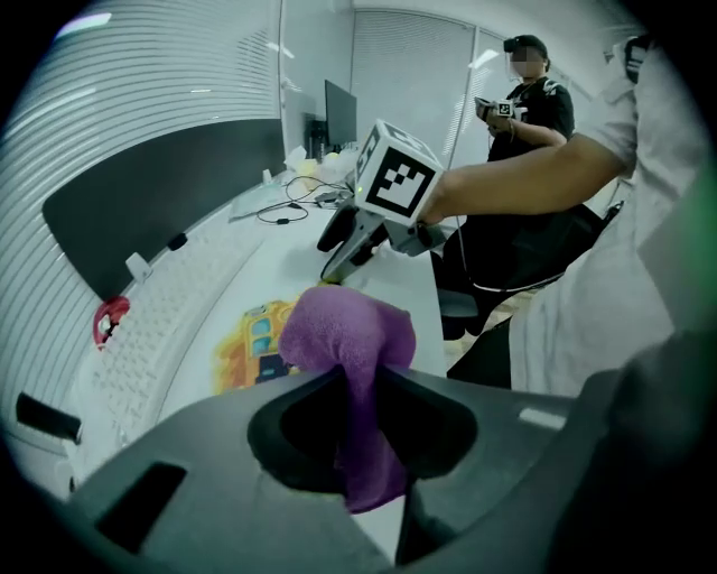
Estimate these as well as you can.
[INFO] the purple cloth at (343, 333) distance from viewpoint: 4 inches
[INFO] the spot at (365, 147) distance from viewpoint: 6 inches
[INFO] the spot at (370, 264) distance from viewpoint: 11 inches
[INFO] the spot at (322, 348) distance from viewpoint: 4 inches
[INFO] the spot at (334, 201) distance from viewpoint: 16 inches
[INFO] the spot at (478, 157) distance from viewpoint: 45 inches
